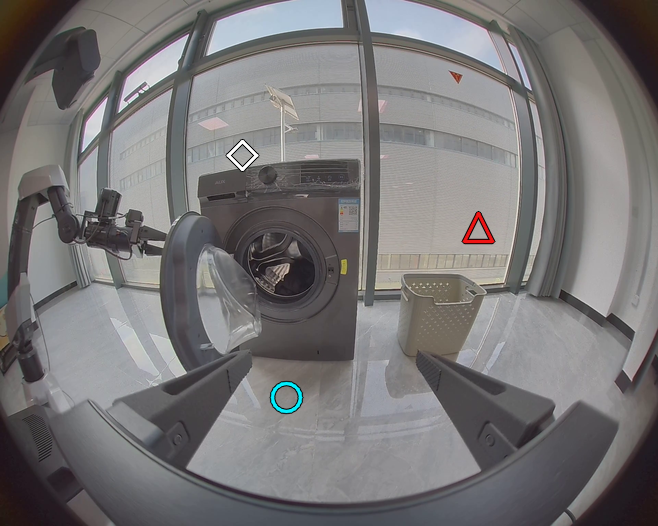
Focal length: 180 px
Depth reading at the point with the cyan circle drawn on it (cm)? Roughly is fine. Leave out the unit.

58

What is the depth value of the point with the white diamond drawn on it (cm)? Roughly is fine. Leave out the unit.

107

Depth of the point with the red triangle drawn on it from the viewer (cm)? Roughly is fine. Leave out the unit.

115

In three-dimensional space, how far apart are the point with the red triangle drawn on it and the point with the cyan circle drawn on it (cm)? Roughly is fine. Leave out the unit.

168

